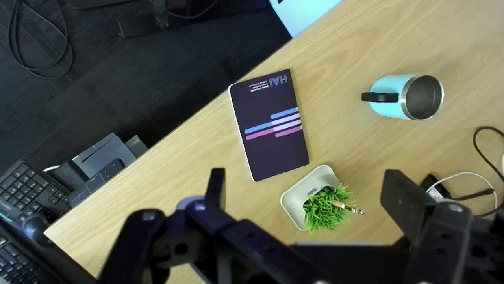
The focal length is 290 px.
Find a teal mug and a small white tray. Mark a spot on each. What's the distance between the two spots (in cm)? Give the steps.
Teal mug: at (404, 97), depth ≈ 55.1 cm
Small white tray: at (321, 178), depth ≈ 66.1 cm
Difference in the image plane ≈ 21.4 cm
Depth difference = 66.1 - 55.1 = 11.0 cm
Straight-line distance = sqrt(difference in the image plane^2 + depth difference^2) = sqrt(21.4^2 + 11.0^2) = 24.1 cm
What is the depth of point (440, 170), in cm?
74.6
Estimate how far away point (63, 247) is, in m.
0.578
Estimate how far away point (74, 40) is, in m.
1.215
